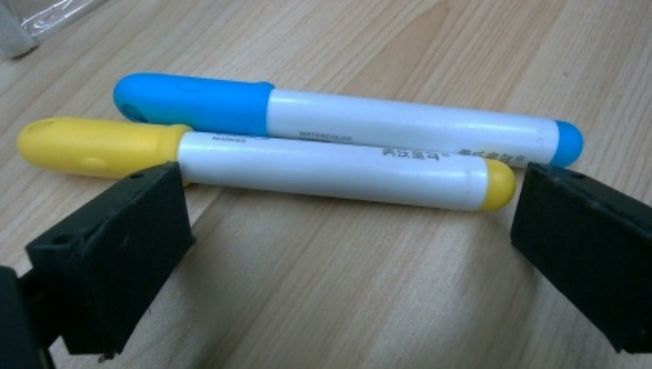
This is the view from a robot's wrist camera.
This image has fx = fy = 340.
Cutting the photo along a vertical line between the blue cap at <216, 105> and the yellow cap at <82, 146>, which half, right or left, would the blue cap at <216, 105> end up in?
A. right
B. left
A
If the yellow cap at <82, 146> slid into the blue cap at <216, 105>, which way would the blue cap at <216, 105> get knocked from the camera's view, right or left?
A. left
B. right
B
